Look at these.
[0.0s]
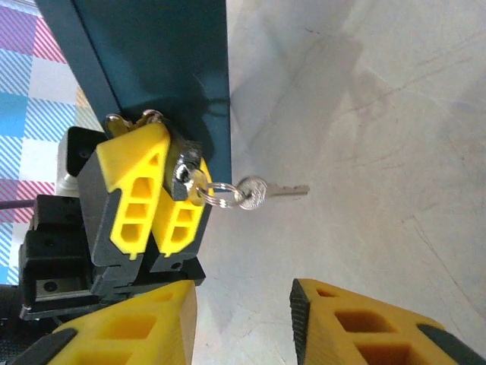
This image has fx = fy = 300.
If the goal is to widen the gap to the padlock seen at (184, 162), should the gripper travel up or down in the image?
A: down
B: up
A
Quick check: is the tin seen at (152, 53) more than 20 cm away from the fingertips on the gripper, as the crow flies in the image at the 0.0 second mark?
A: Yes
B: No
B
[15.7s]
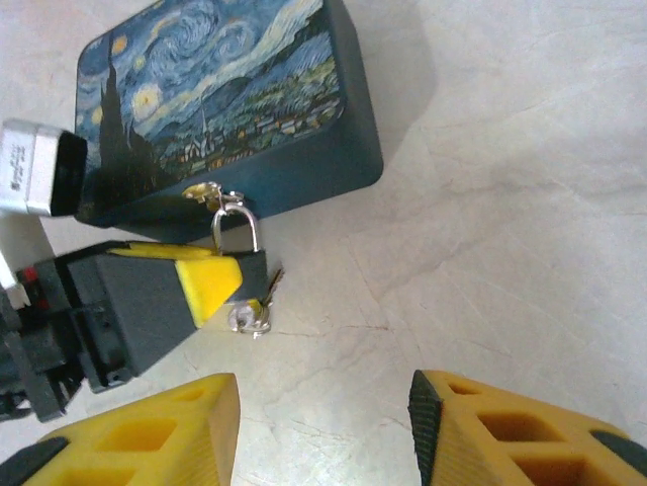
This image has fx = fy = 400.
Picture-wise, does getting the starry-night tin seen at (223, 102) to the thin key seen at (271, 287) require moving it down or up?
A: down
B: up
A
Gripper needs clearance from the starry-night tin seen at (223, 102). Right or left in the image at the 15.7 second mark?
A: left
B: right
B
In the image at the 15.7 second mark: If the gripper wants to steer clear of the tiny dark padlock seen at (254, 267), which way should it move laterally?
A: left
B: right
B
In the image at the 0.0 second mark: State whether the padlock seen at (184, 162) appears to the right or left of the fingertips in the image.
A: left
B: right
A
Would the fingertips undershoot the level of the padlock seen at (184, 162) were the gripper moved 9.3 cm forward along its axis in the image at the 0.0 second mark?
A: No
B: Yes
A
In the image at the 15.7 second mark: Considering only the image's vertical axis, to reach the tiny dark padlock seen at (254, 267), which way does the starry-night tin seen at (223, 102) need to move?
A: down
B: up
A
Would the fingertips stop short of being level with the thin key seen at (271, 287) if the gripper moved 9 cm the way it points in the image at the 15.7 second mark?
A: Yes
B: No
A
